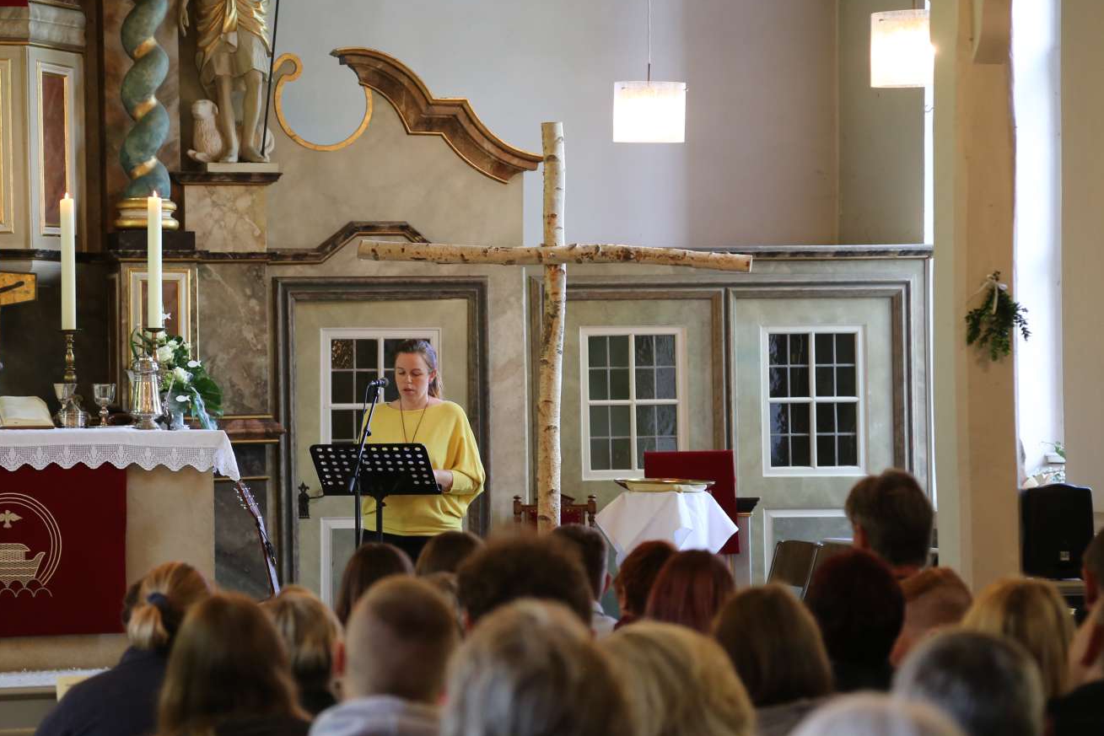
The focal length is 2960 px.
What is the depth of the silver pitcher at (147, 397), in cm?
1337.8
